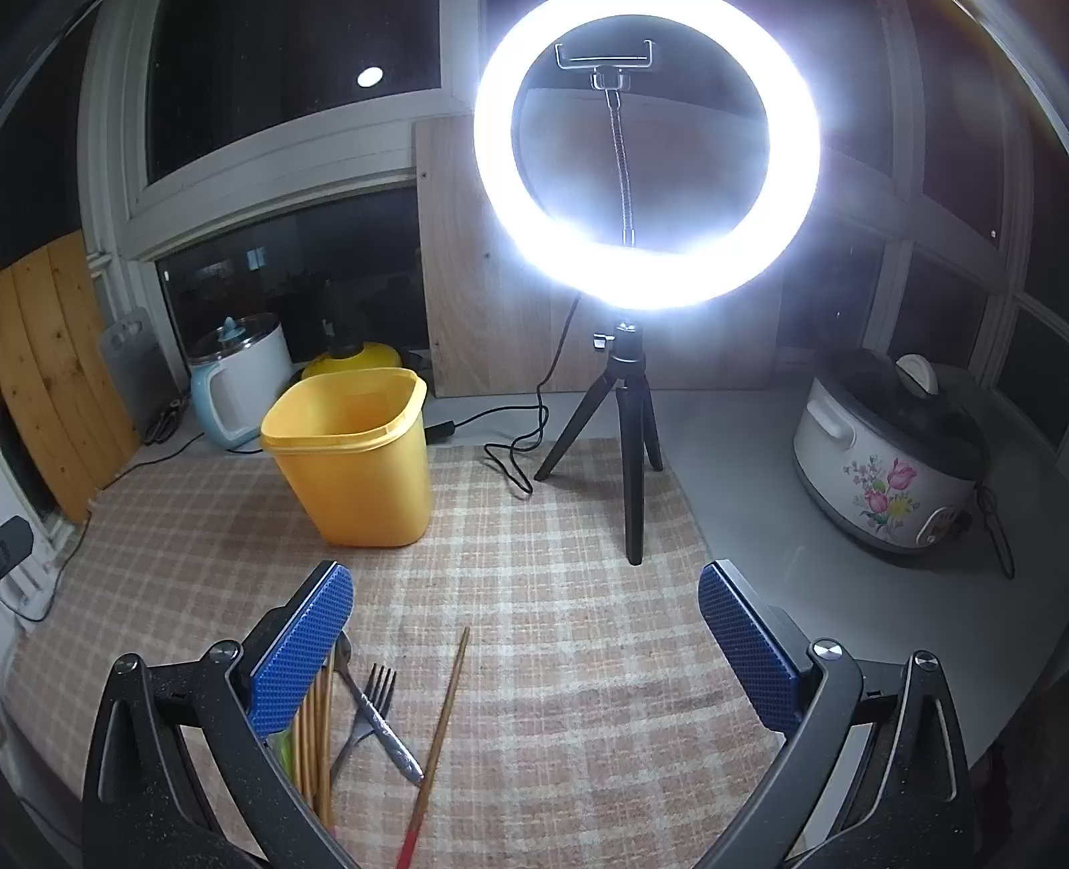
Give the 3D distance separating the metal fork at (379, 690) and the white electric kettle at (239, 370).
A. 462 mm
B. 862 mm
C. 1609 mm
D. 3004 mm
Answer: A.
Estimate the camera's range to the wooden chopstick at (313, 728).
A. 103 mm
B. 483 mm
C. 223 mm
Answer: C.
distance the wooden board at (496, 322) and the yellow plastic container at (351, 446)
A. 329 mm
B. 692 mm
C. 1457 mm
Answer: A.
